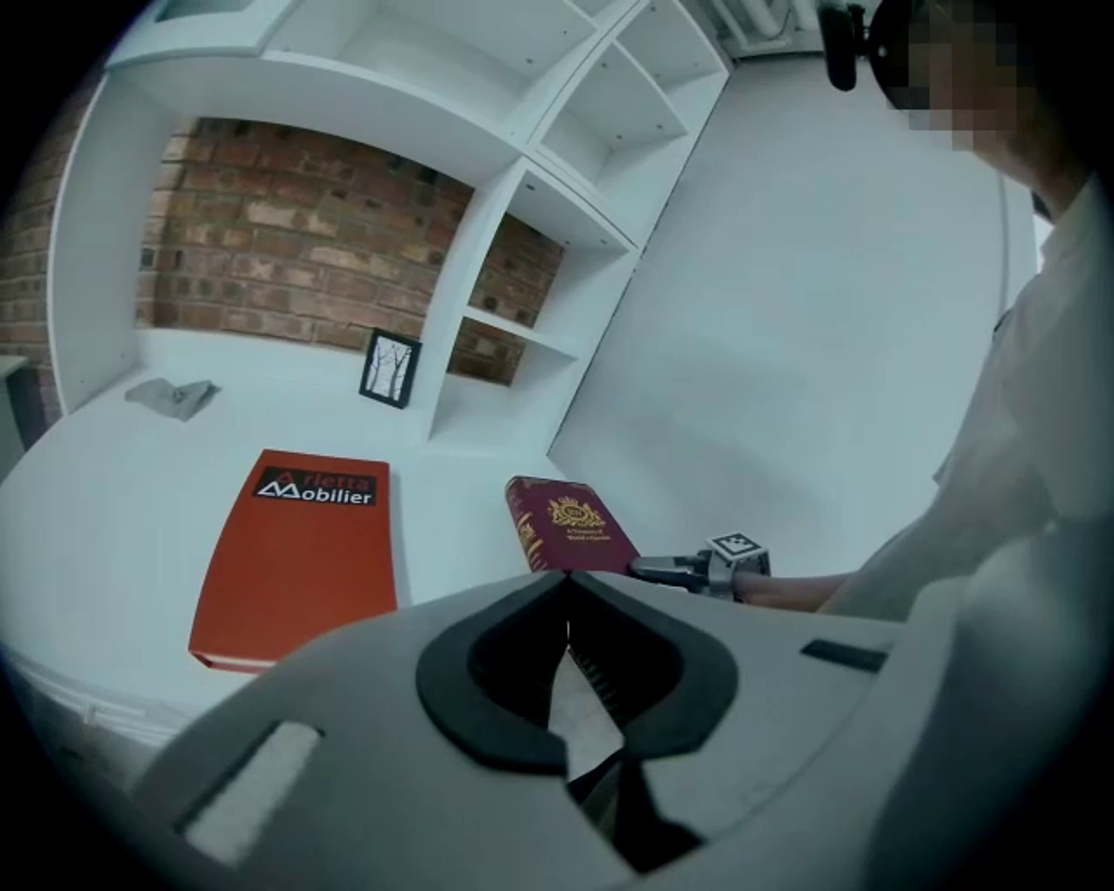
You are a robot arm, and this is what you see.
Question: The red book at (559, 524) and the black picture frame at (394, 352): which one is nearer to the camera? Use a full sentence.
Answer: Out of the red book at (559, 524) and the black picture frame at (394, 352), closest to the camera is the red book.

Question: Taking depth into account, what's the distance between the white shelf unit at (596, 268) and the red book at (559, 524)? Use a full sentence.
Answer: The direct distance between the white shelf unit at (596, 268) and the red book at (559, 524) works out to 53 cm.

